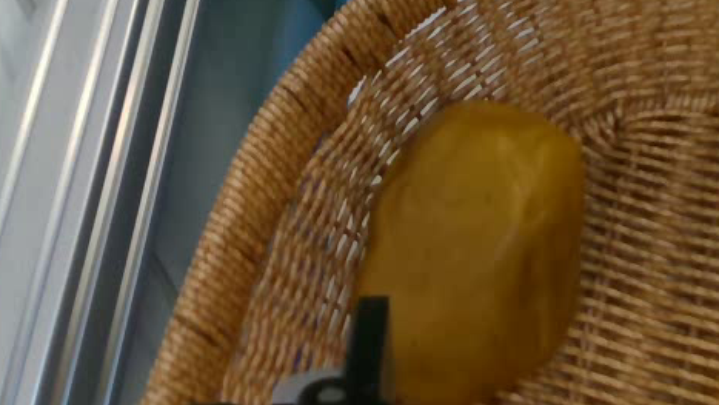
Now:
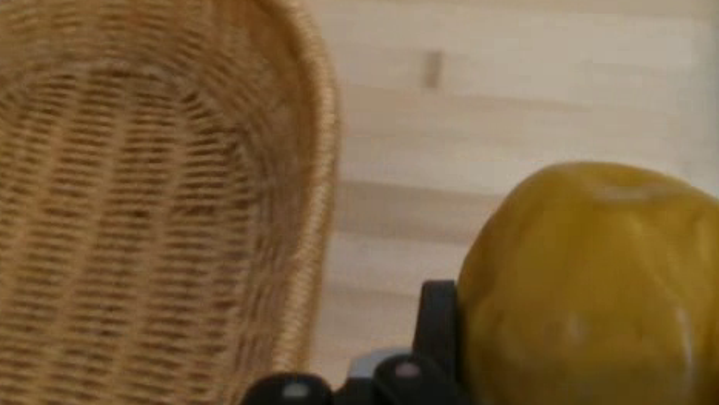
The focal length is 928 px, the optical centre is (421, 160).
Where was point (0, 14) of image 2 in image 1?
[579, 26]
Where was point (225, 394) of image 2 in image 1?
out of view
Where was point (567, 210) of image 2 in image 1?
out of view
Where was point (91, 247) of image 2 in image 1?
out of view
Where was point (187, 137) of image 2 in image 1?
out of view
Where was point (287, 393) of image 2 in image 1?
on the gripper
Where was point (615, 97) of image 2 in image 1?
out of view
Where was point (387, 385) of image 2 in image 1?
on the gripper
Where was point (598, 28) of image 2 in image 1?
out of view
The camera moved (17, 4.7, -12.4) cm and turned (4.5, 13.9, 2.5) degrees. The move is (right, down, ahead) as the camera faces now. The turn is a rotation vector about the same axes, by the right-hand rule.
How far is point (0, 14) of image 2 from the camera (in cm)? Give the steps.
Match in image 1: (579, 26)
Lens distortion: small
With the camera's turn undone = (579, 26) rotated by (-4.5, -13.9, -2.5) degrees = (348, 99)
Disparity in x = 348 - 0 = 348 px
Pixels from centre = 348 - 421 = -73 px
Depth = (focal length * move right - pixels from centre * move ahead) / disparity = (928 * 17 - (-73) * (-12.4)) / 348 = (15776 - 905.2) / 348 = 14870.8 / 348 = 42.7 cm
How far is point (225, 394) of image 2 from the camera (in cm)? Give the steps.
Match in image 1: out of view, so can't triangulate
Depth by eye ≈ 36.1 cm
